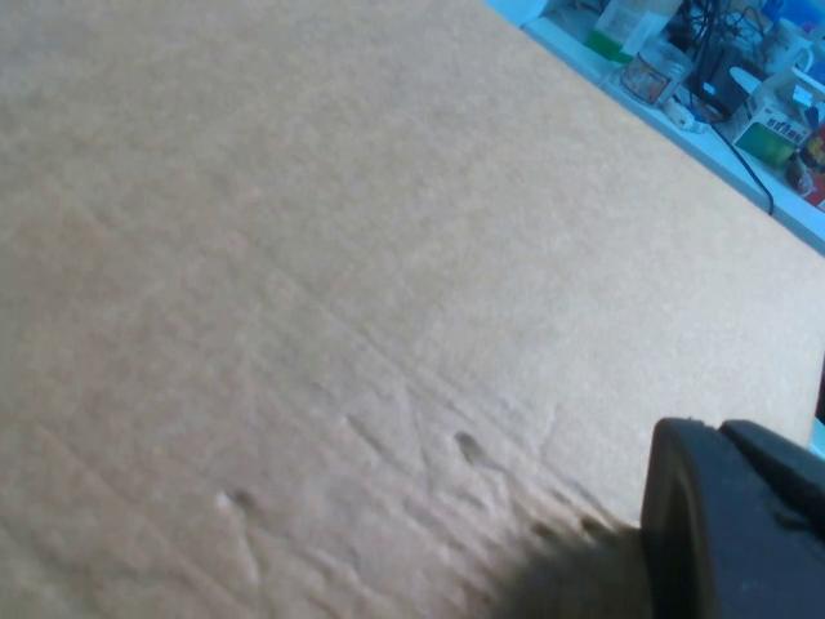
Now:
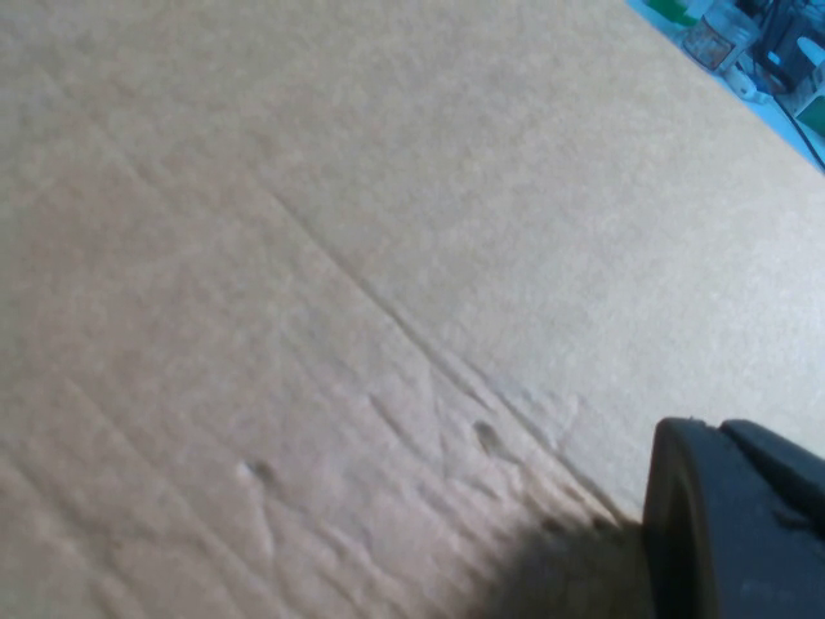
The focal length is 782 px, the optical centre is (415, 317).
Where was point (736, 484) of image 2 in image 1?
on the gripper
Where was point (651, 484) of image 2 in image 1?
on the gripper
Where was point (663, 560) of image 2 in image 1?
on the gripper
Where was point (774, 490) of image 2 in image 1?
on the gripper
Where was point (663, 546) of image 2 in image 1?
on the gripper
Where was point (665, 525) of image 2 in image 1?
on the gripper
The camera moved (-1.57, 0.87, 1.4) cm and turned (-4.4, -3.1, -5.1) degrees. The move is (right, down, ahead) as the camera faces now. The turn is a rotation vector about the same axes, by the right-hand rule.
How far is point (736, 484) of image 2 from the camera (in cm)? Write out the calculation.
Match in image 1: it moves with the camera, so can't triangulate
Depth ≈ 9.6 cm
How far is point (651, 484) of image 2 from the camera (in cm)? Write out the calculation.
Match in image 1: it moves with the camera, so can't triangulate
Depth ≈ 11.4 cm
